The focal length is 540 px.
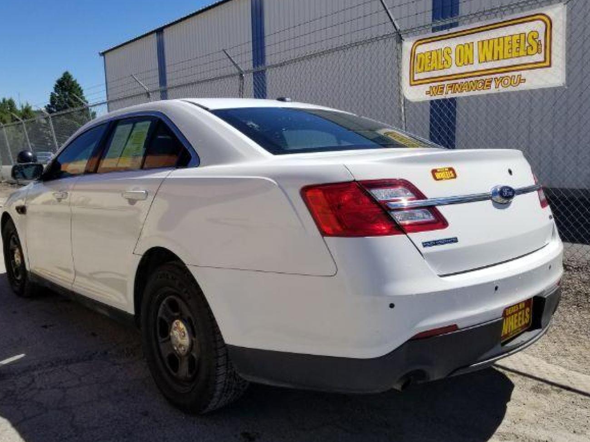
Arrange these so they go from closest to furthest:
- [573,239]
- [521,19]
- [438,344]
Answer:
[438,344], [521,19], [573,239]

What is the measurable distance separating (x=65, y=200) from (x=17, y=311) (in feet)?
4.91

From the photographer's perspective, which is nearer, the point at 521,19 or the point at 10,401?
the point at 10,401

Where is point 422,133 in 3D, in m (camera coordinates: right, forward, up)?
(2.63, 11.05, 1.81)

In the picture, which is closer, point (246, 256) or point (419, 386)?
point (246, 256)

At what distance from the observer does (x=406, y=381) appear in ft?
6.87

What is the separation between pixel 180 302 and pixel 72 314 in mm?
2272

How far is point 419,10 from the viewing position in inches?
438

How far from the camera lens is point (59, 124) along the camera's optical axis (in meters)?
16.0

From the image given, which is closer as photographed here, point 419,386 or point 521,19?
point 419,386

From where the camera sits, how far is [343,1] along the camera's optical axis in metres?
12.6

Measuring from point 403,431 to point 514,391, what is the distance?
2.65ft

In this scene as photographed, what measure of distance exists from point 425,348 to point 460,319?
7.4 inches

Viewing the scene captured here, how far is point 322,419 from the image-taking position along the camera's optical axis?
2.71 metres

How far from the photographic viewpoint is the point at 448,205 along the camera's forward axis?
220 cm

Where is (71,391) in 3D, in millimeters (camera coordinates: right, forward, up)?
(-1272, 3096, -971)

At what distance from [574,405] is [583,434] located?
0.30m

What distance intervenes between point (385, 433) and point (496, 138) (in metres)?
8.69

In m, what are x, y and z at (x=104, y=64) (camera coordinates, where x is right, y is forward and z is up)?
(-8.37, 23.92, 6.93)

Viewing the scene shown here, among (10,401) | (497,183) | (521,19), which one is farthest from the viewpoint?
(521,19)

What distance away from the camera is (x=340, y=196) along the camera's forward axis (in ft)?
6.79

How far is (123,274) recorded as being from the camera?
3089mm

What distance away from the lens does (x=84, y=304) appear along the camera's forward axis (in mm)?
3672
